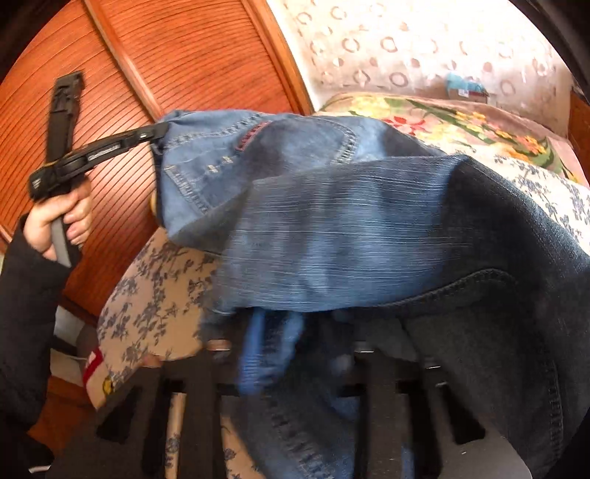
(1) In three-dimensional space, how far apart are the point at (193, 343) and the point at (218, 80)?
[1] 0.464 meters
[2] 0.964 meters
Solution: 2
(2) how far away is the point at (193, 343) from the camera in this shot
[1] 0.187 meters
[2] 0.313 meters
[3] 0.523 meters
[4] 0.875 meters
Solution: 1
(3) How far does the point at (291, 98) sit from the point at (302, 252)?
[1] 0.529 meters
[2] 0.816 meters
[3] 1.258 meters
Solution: 3
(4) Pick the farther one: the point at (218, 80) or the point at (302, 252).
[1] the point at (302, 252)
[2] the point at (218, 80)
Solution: 2
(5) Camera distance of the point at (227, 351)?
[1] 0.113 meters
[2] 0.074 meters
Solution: 2
